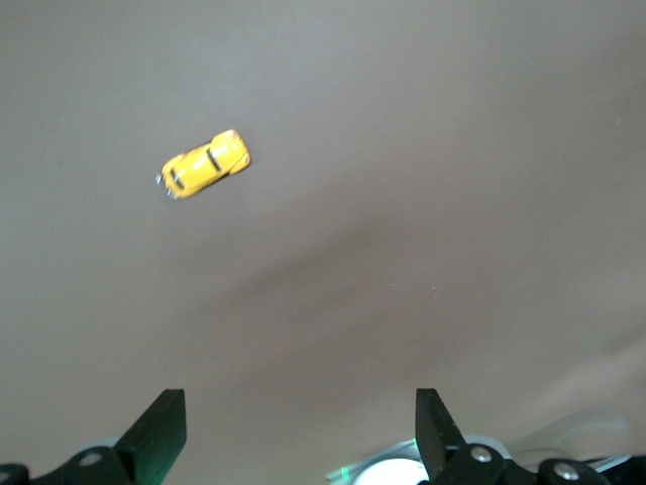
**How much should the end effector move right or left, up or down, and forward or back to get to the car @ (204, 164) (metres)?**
0.133 metres left / 0.133 metres up / 0.305 metres forward.

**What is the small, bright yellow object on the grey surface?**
It is a toy car.

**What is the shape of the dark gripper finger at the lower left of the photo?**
It is wedge-shaped, with a slanted edge and a blunt tip.

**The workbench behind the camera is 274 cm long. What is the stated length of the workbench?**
274 cm

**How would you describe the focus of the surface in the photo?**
The surface appears soft and somewhat blurry, with little fine detail.

